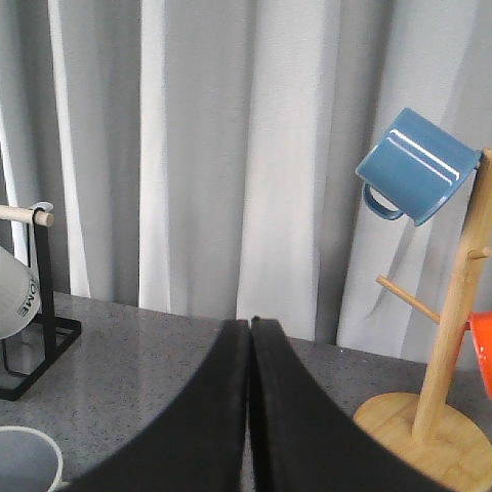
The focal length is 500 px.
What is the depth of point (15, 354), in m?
0.560
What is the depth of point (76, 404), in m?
0.508
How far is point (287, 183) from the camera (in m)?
0.571
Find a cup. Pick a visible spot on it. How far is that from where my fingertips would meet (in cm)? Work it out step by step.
Where the fingertips would meet: pixel (260, 372), depth ≈ 11.7 cm
Cup: pixel (418, 164), depth ≈ 37.2 cm
Ahead = object depth - fingertip depth = 37.2 - 11.7 = 25.5 cm
Right of the fingertips ≈ 12.2 cm
Down from the fingertips ≈ -8.3 cm
Straight-line distance = √(ahead² + right² + down²) = √(25.5² + 12.2² + (-8.3)²) = 29.5 cm
